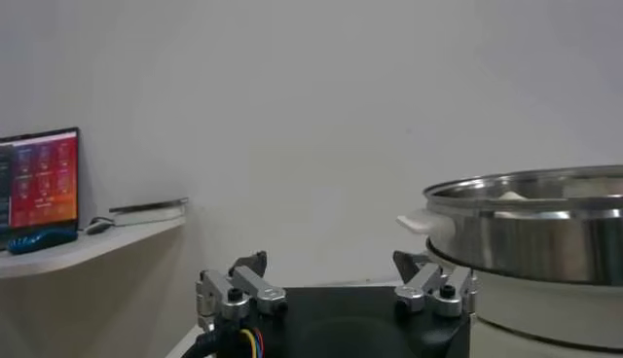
- The surface at column 448, row 256 and the surface at column 520, row 309: which one is nearer to the camera?
= surface at column 520, row 309
- Range to the surface at column 152, row 238 (millimeters)? A rough figure will do. Digits only.
= 719
- What's the depth to the surface at column 406, row 76 (millimeters)? A rough figure will do. Digits only.
= 664
- Please report the distance between the lens and the surface at column 453, row 33. Use millimeters. A rough figure will do. Digits only.
= 653
- Find the depth of the surface at column 289, row 148. Use millimeters. A rough figure will do. Digits only.
= 688
